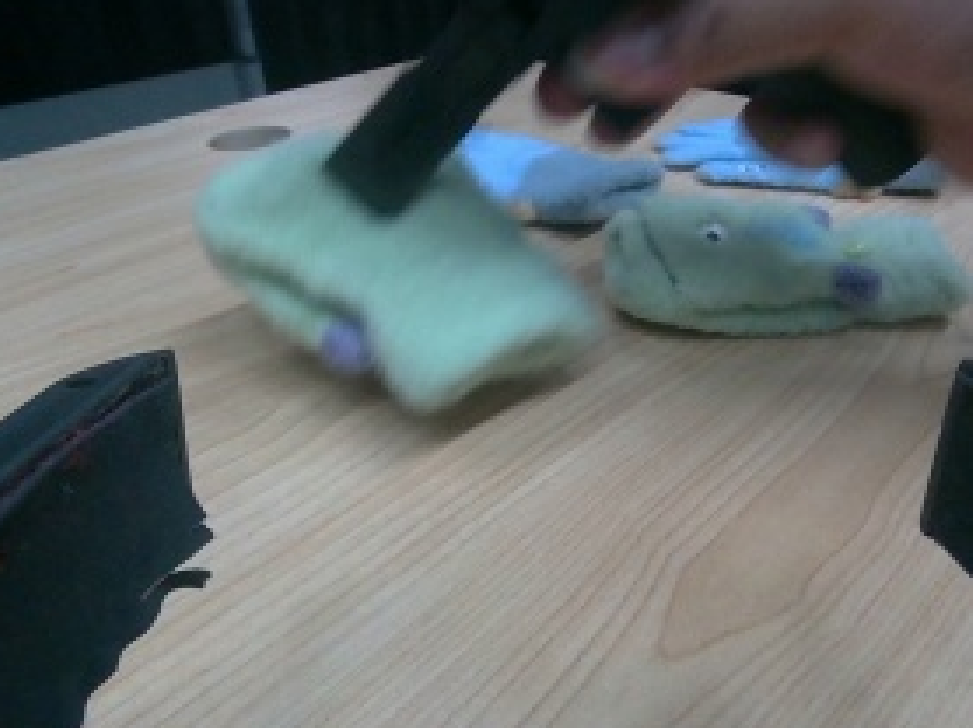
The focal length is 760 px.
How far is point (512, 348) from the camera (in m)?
0.206
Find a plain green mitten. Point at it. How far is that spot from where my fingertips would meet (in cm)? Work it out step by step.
Where the fingertips would meet: pixel (551, 408), depth ≈ 11.4 cm
Plain green mitten: pixel (421, 295), depth ≈ 20.7 cm
Forward = object depth − fingertip depth = 20.7 − 11.4 = 9.3 cm
Right of the fingertips ≈ -2.7 cm
Down from the fingertips ≈ -2.4 cm
Distance = √(forward² + right² + down²) = √(9.3² + (-2.7)² + (-2.4)²) = 10.0 cm
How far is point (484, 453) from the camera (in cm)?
20.4
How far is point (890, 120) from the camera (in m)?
0.182
